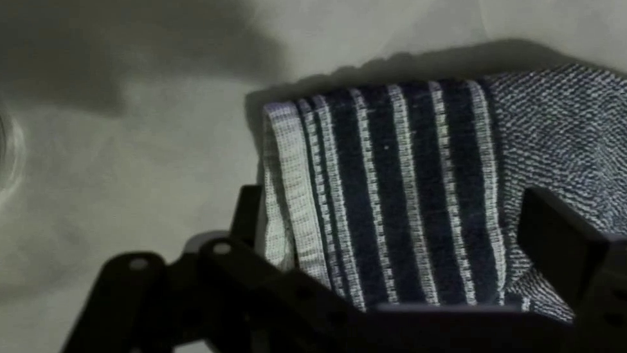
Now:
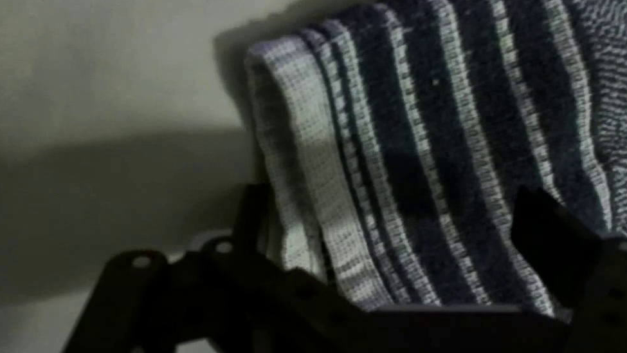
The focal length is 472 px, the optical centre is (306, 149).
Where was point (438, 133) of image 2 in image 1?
[384, 181]
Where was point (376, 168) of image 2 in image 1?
[337, 195]
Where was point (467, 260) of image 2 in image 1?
[389, 270]
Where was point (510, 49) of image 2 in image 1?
[445, 135]
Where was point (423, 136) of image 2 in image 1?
[374, 181]
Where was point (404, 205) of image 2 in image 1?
[353, 224]
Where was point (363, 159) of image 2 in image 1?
[328, 187]
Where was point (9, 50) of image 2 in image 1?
[132, 88]
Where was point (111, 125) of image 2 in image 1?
[177, 136]
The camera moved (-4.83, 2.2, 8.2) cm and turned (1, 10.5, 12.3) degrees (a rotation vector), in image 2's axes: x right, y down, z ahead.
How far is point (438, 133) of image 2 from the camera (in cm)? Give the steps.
Match in image 1: (384, 181)
Lens distortion: small
Without the rotation = (384, 181) rotated by (-1, -10.5, -12.3) degrees = (303, 181)
Parallax in x = 303 − 438 = -135 px
Pixels from centre = 303 − 306 = -3 px
Depth = (focal length × move right − pixels from centre × move ahead) / parallax = (472 × (-4.83) − (-3) × 8.2) / (-135) = (-2279.76 − (-24.6)) / (-135) = -2255.16 / (-135) = 16.7 cm
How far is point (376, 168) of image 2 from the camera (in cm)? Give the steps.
Match in image 1: (337, 195)
Lens distortion: small
Without the rotation = (337, 195) rotated by (-1, -10.5, -12.3) degrees = (261, 205)
Parallax in x = 261 − 376 = -115 px
Pixels from centre = 261 − 306 = -45 px
Depth = (focal length × move right − pixels from centre × move ahead) / parallax = (472 × (-4.83) − (-45) × 8.2) / (-115) = (-2279.76 − (-369)) / (-115) = -1910.76 / (-115) = 16.6 cm
